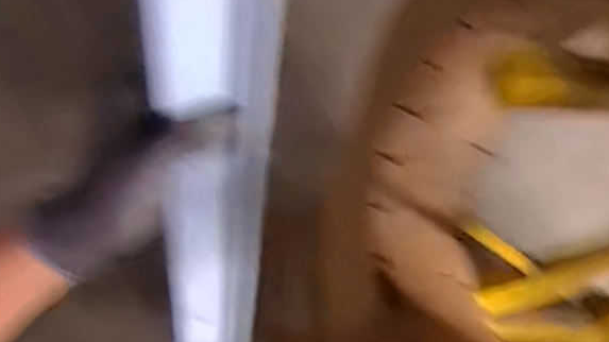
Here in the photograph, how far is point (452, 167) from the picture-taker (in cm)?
102.1

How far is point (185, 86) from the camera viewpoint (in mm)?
344

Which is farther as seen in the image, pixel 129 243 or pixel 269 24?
pixel 129 243

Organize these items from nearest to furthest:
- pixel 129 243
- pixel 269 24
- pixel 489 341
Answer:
pixel 269 24 → pixel 129 243 → pixel 489 341

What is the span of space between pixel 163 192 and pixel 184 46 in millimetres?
93

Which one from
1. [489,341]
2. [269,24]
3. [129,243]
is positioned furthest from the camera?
[489,341]

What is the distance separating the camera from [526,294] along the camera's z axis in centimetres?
96.9

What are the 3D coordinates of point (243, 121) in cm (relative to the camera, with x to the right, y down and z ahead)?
(-3.3, -2.6, 36.6)

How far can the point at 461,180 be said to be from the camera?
1.044 meters

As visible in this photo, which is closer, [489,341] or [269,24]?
[269,24]

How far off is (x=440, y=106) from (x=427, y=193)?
0.159 meters

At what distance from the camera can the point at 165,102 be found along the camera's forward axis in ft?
1.151

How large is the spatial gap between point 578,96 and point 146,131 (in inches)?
17.51

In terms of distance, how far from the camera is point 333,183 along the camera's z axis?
125.4 cm

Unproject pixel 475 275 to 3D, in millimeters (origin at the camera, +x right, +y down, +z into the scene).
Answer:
(245, 152, 987)

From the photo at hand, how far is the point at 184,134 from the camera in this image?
13.84 inches

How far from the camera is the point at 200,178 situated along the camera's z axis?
0.374 m

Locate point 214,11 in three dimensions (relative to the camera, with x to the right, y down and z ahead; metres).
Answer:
(-0.041, -0.071, 0.309)

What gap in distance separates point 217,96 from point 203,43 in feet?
0.114

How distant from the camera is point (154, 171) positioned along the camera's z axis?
1.196ft

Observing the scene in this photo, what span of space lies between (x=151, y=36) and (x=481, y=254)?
75.2cm

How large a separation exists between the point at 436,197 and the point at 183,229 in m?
0.685

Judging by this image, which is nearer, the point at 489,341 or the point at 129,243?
the point at 129,243
